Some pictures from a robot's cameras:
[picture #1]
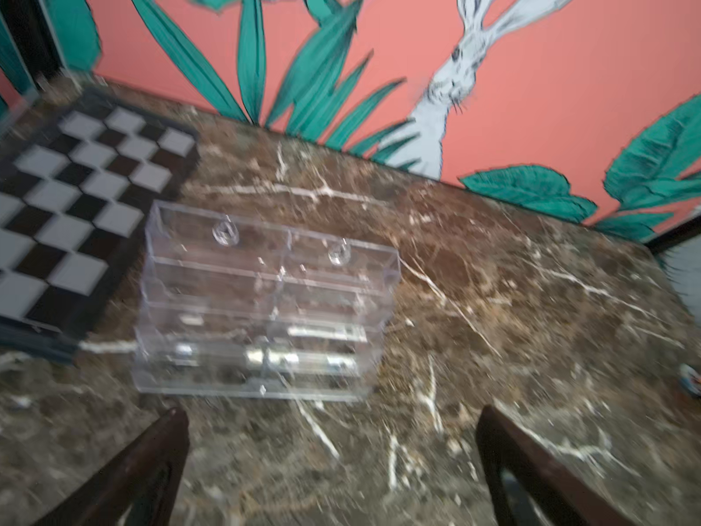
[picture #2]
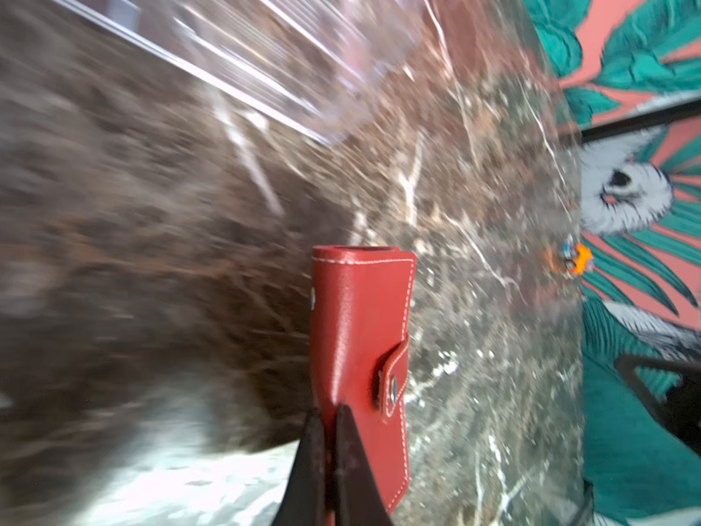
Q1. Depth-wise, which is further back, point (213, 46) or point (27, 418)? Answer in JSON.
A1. {"answer": "point (213, 46)"}

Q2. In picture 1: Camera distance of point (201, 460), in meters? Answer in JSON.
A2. {"answer_m": 0.22}

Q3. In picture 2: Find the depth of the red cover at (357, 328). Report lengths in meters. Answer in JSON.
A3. {"answer_m": 0.09}

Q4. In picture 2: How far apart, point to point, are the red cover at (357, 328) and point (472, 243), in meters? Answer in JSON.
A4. {"answer_m": 0.23}

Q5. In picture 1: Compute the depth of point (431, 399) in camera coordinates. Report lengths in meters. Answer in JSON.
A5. {"answer_m": 0.32}

